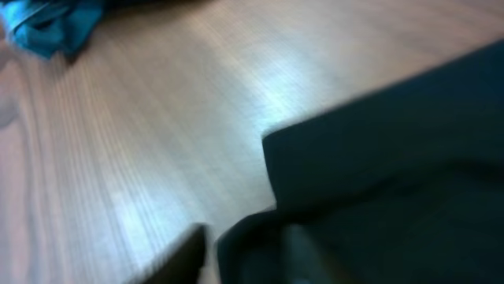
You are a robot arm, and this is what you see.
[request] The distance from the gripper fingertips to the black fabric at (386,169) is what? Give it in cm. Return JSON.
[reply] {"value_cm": 9.7}
